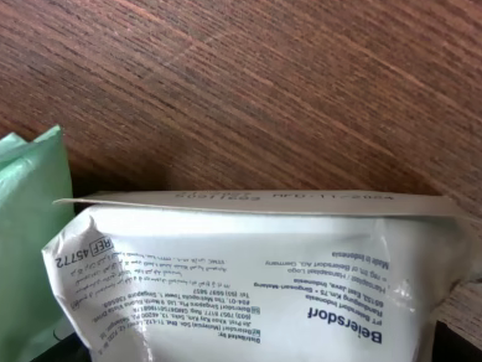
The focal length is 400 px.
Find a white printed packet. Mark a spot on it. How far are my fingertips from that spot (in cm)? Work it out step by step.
Where the fingertips would meet: pixel (266, 331), depth ~ 9.5 cm
White printed packet: pixel (250, 298), depth ~ 7.2 cm
Ahead = object depth - fingertip depth = 7.2 - 9.5 = -2.3 cm
Right of the fingertips ~ -0.3 cm
Down from the fingertips ~ -1.4 cm
Total distance = sqrt(ahead**2 + right**2 + down**2) = sqrt((-2.3)**2 + (-0.3)**2 + (-1.4)**2) = 2.7 cm
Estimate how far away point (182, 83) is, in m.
0.089
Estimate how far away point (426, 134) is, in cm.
8.5
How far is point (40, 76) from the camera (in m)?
0.093
